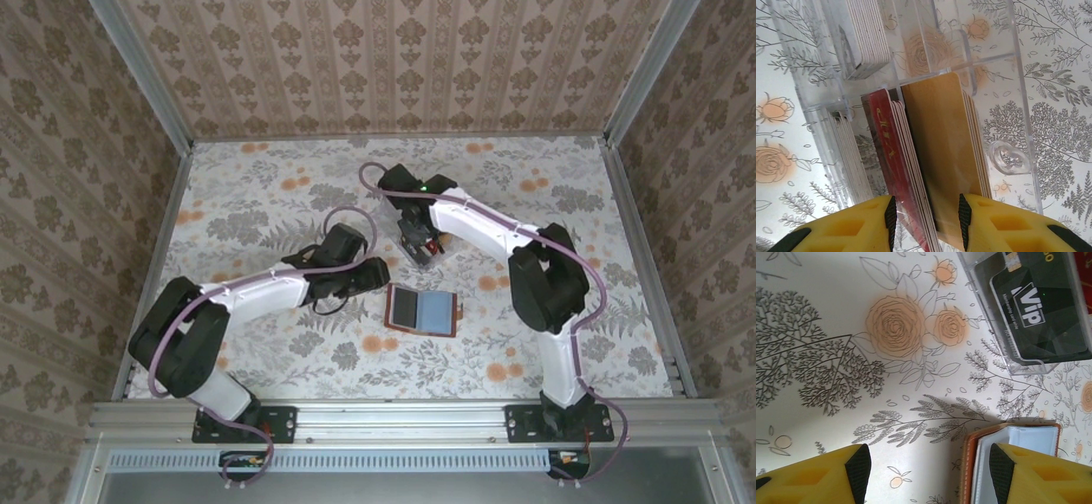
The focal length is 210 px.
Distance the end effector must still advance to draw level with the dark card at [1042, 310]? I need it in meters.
0.080 m.
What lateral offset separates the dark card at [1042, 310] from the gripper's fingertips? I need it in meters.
0.080 m to the right.
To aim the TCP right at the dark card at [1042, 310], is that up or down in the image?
Up.
